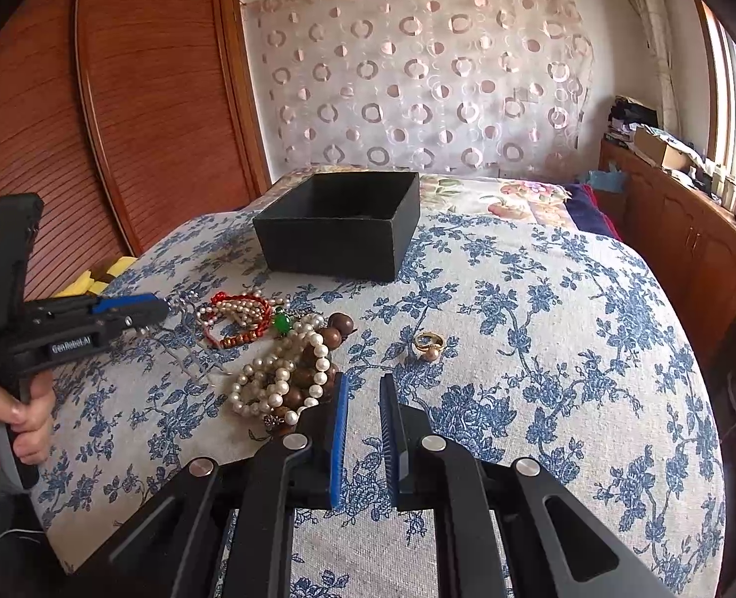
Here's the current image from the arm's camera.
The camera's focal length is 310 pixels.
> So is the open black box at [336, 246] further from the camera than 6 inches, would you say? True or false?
True.
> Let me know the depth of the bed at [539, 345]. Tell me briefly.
Close to 7.1 inches.
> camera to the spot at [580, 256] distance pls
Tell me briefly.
I'd say 10.0 inches.
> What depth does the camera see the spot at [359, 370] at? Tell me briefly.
Estimated at 7.3 inches.
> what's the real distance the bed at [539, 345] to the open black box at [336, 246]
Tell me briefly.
I get 6.7 inches.
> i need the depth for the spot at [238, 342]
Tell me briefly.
The camera is 8.3 inches from the spot at [238, 342].
